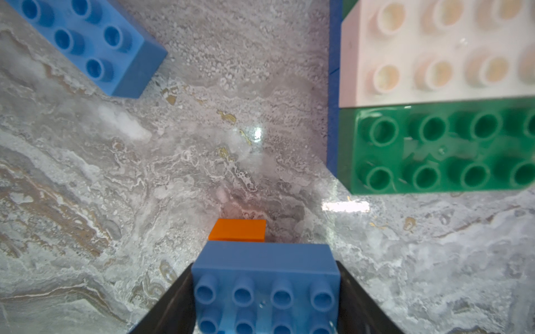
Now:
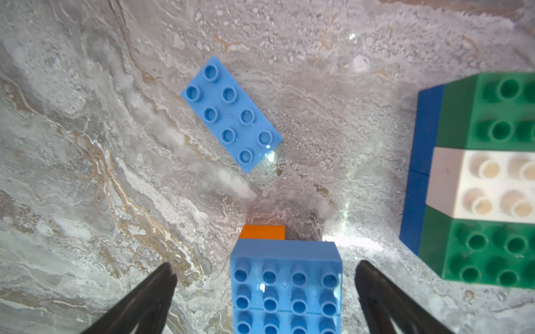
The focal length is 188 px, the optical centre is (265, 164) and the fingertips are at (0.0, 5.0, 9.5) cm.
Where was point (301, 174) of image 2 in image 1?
[199, 99]
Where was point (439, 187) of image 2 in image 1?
[345, 74]
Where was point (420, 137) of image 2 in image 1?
[333, 22]
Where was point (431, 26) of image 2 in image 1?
out of view
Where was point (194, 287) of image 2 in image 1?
[106, 255]
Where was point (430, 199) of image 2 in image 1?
[341, 97]
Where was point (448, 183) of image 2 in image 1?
[351, 61]
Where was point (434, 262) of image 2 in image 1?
[346, 176]
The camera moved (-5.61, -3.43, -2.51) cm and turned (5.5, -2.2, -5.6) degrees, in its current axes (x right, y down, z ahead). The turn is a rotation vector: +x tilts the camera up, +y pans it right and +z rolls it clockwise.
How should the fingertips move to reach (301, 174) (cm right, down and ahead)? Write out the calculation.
Same point in image 1: (199, 99)
Lens distortion: small
With the camera's turn undone = (199, 99) rotated by (-5.5, 2.2, 5.6) degrees = (214, 114)
Parallax in x = 214 − 301 = -87 px
Pixels from centre = 214 − 265 = -51 px
Depth = (focal length × move right − pixels from centre × move ahead) / parallax = (188 × (-5.61) − (-51) × (-2.51)) / (-87) = (-1054.68 − 128.01) / (-87) = -1182.69 / (-87) = 13.6 cm
Right of the camera = (x − centre x) × depth / focal length = (301 − 265) × 13.6 / 188 = 2.6 cm
Down from the camera = (y − centre y) × depth / focal length = (174 − 164) × 13.6 / 188 = 0.7 cm
From the fingertips = (right, down, depth) − fingertips = (2.6, 0.7, 13.6) − (0.0, 5.0, 9.5) = (2.6, -4.3, 4.1) cm
Is that point where the fingertips would close? no
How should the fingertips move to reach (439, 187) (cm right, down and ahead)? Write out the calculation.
Same point in image 1: (345, 74)
Lens distortion: small
With the camera's turn undone = (345, 74) rotated by (-5.5, 2.2, 5.6) degrees = (358, 102)
Parallax in y = 102 − 187 = -85 px
Pixels from centre = 102 − 164 = -62 px
Depth = (focal length × move down − pixels from centre × move ahead) / parallax = (188 × (-3.43) − (-62) × (-2.51)) / (-85) = (-644.84 − 155.62) / (-85) = -800.46 / (-85) = 9.4 cm
Right of the camera = (x − centre x) × depth / focal length = (439 − 265) × 9.4 / 188 = 8.7 cm
Down from the camera = (y − centre y) × depth / focal length = (187 − 164) × 9.4 / 188 = 1.2 cm
From the fingertips = (right, down, depth) − fingertips = (8.7, 1.2, 9.4) − (0.0, 5.0, 9.5) = (8.7, -3.8, -0.1) cm
Is that point where the fingertips would close? no
